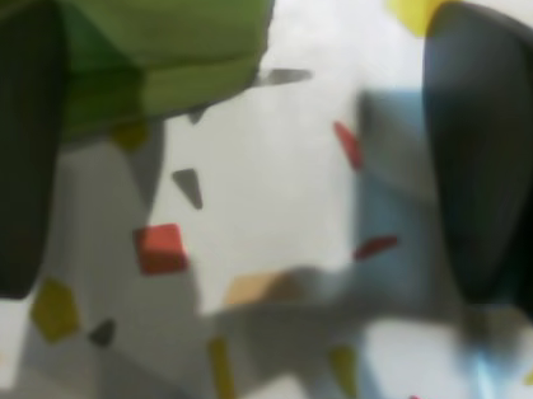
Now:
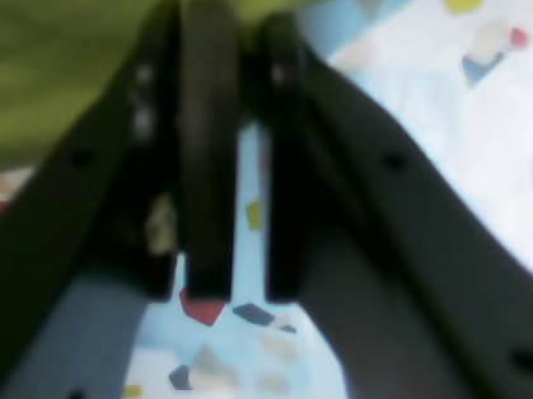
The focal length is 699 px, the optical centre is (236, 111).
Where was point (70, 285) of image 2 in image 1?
on the gripper
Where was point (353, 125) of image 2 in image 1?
on the gripper
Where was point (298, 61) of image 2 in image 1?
on the gripper
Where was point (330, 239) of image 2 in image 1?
on the gripper
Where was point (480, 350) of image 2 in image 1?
on the gripper
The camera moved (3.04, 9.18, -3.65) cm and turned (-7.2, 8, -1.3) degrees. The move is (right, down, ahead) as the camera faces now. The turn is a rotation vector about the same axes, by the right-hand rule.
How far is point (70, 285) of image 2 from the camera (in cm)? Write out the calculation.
Same point in image 1: it moves with the camera, so can't triangulate
Estimated depth ≈ 6.7 cm
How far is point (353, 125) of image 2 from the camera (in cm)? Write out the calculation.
Same point in image 1: it moves with the camera, so can't triangulate
Estimated depth ≈ 8.9 cm
